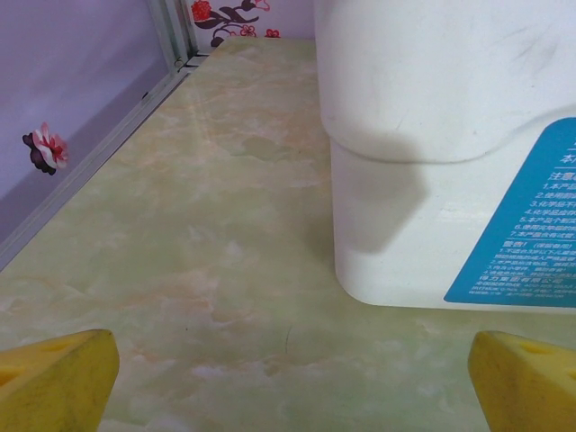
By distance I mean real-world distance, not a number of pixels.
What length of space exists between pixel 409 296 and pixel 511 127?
0.315 feet

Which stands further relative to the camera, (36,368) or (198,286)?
(198,286)

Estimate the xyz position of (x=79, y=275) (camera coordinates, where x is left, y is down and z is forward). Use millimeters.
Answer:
(122, 35, 205)

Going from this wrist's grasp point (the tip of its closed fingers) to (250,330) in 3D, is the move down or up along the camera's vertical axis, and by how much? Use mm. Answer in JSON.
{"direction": "down", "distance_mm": 28}

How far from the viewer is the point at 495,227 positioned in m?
0.116

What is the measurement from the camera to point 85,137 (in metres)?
0.347

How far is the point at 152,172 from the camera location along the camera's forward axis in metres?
0.266

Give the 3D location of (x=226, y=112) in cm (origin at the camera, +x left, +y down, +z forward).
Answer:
(5.5, -9.2, 31.7)

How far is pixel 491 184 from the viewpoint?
102 mm

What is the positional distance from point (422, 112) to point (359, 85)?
0.66 inches

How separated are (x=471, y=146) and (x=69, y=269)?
21.9 centimetres

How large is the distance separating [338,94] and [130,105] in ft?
1.221

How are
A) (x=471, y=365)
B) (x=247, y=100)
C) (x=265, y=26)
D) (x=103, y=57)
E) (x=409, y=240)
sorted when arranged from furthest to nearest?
(x=265, y=26)
(x=103, y=57)
(x=247, y=100)
(x=409, y=240)
(x=471, y=365)

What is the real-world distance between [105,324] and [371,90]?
175 millimetres

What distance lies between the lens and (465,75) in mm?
77

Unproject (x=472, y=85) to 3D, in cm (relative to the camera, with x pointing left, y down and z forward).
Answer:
(-4.1, -2.9, 7.8)

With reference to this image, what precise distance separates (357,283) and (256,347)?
5.8 cm

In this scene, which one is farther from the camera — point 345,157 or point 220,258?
point 220,258

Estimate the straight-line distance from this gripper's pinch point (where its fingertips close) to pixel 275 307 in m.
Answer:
0.091

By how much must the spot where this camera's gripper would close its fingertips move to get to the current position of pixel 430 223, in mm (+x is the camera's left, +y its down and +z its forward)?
(-47, -27, 23)

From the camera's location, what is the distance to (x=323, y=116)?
10.4 centimetres

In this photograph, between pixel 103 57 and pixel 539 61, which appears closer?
pixel 539 61

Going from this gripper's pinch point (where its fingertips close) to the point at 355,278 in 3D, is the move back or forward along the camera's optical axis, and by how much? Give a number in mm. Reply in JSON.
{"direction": "forward", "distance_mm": 66}

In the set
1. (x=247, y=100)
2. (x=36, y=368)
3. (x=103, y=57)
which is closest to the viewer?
(x=36, y=368)

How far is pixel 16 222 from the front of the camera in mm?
291

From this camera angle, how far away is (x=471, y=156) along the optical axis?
0.094 m

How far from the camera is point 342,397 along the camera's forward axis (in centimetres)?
15.3
